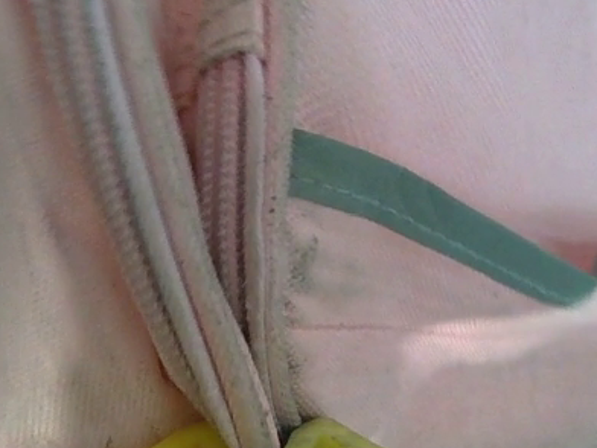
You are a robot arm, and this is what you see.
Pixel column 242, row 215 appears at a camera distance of 3.5 inches.
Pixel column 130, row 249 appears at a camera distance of 3.1 inches.
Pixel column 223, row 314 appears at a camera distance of 3.1 inches.
